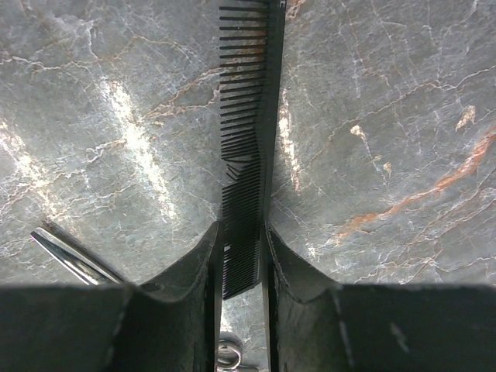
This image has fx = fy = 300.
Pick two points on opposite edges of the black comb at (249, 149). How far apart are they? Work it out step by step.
True size ~ 2.3 cm
Edges: (222, 149), (273, 149)
Apparent size = 273 - 222 = 51 px
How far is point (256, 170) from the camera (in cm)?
13.9
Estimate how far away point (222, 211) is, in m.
0.150
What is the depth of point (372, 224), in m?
0.158
